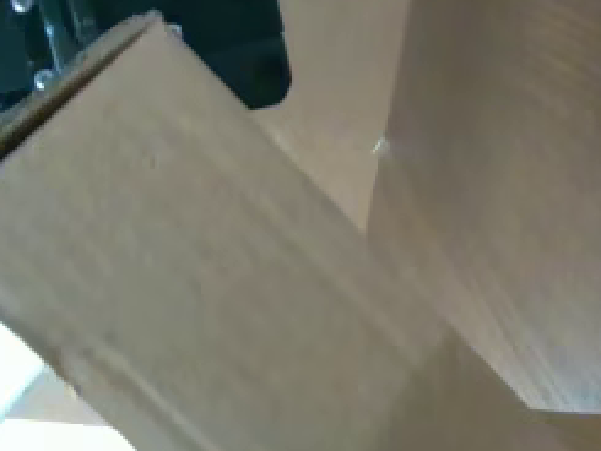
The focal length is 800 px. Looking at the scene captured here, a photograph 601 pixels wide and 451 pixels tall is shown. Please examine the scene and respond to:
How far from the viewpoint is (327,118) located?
0.857m

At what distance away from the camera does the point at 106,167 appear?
98mm

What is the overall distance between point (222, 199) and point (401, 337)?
2.9cm

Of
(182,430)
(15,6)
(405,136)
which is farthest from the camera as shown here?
(405,136)

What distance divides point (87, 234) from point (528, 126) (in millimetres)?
406

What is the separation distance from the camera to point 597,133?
15.06 inches

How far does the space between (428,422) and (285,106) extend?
2.519 ft

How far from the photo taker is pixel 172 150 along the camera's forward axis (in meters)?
0.100

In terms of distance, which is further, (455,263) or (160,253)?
(455,263)

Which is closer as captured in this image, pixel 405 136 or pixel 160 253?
pixel 160 253

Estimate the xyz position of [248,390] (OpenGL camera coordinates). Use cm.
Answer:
(-0.6, -2.0, -9.9)

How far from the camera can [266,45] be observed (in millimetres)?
246

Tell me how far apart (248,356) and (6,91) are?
172mm

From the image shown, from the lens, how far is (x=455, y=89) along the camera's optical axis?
1.996 feet

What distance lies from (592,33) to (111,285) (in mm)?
364

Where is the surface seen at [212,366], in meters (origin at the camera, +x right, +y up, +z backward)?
(-0.011, -0.017, -0.098)

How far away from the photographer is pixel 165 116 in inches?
3.96

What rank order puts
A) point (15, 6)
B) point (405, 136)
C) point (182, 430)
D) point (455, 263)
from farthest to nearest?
point (405, 136), point (455, 263), point (15, 6), point (182, 430)

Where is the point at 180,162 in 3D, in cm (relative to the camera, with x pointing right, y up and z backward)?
(-1.5, 0.8, -10.0)

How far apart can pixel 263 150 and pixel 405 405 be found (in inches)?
1.50

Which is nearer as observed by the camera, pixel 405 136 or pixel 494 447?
pixel 494 447

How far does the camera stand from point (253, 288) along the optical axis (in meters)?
0.101

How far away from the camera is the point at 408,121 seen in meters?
0.731
